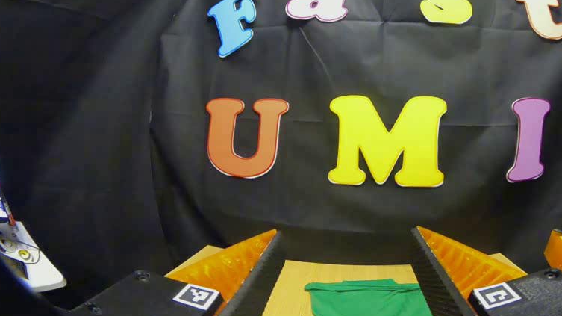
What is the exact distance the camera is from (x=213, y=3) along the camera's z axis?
71.6 centimetres

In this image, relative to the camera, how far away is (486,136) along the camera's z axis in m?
0.46

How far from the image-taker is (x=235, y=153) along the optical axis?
0.74 meters

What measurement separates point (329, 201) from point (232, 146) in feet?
1.14

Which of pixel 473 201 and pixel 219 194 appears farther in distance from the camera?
pixel 219 194

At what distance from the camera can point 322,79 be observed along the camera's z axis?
627 mm

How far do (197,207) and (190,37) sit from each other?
0.69 metres

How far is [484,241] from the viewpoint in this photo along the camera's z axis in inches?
20.18

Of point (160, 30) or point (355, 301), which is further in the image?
point (160, 30)

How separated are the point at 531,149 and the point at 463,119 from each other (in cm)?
25.5

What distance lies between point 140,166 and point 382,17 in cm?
97.8

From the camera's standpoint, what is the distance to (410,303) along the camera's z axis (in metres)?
0.41

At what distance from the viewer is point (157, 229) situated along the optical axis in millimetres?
806

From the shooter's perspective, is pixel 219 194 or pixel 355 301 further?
pixel 219 194

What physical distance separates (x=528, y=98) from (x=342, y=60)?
1.894ft

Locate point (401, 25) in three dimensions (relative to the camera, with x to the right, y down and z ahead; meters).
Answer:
(0.326, -0.437, 0.522)

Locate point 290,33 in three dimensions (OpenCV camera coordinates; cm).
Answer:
(0.8, -42.7, 64.2)

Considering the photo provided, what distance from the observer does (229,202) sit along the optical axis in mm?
761

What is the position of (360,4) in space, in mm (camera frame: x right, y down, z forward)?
(211, -531, 561)

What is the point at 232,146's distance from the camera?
29.17 inches

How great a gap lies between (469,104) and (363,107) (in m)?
0.30
